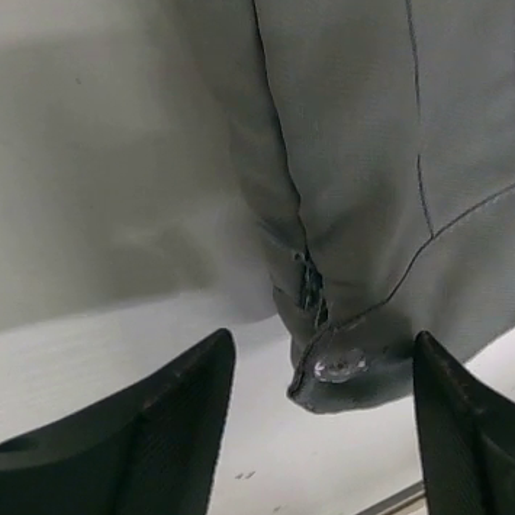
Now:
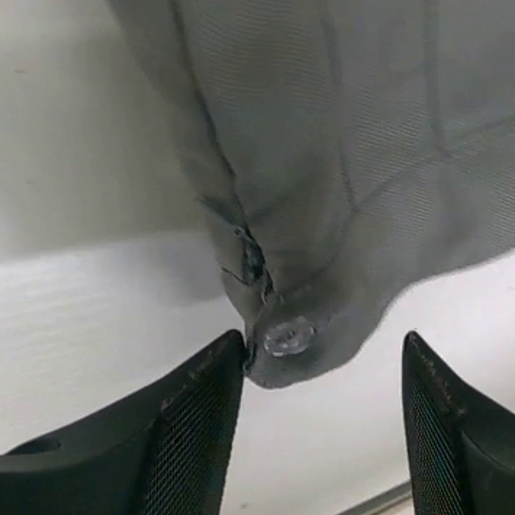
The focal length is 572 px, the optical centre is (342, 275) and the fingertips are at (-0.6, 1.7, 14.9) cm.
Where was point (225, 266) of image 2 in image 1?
[280, 286]
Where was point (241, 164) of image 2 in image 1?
[313, 183]
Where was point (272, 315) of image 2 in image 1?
[324, 344]
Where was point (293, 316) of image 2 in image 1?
[347, 348]
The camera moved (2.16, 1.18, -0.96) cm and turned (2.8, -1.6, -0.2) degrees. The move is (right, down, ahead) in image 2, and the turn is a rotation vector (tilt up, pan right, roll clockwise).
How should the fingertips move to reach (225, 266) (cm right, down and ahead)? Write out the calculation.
Same point in image 1: (280, 286)
Lens distortion: small
Without the rotation = (280, 286) rotated by (-2.8, 1.6, 0.2) degrees = (296, 314)
Disparity in x = 296 - 225 = 71 px
Pixels from centre = 296 - 342 = -46 px
Depth = (focal length * move right - pixels from centre * move ahead) / disparity = (572 * 2.16 - (-46) * (-0.96)) / 71 = (1235.52 - 44.16) / 71 = 1191.36 / 71 = 16.8 cm
Right of the camera = (x - centre x) * depth / focal length = (225 - 342) * 16.8 / 572 = -3.4 cm
Down from the camera = (y - centre y) * depth / focal length = (266 - 275) * 16.8 / 572 = -0.3 cm
From the fingertips = (right, down, depth) - fingertips = (-3.4, -0.3, 16.8) - (-0.6, 1.7, 14.9) = (-2.8, -2.0, 1.9) cm
Is that point where the fingertips would close? no
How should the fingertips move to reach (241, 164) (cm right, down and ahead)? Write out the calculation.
Same point in image 1: (313, 183)
Lens distortion: small
Without the rotation = (313, 183) rotated by (-2.8, 1.6, 0.2) degrees = (329, 211)
Disparity in x = 329 - 241 = 88 px
Pixels from centre = 329 - 342 = -13 px
Depth = (focal length * move right - pixels from centre * move ahead) / disparity = (572 * 2.16 - (-13) * (-0.96)) / 88 = (1235.52 - 12.48) / 88 = 1223.04 / 88 = 13.9 cm
Right of the camera = (x - centre x) * depth / focal length = (241 - 342) * 13.9 / 572 = -2.5 cm
Down from the camera = (y - centre y) * depth / focal length = (164 - 275) * 13.9 / 572 = -2.7 cm
From the fingertips = (right, down, depth) - fingertips = (-2.5, -2.7, 13.9) - (-0.6, 1.7, 14.9) = (-1.9, -4.4, -1.0) cm
Is that point where the fingertips would close? no
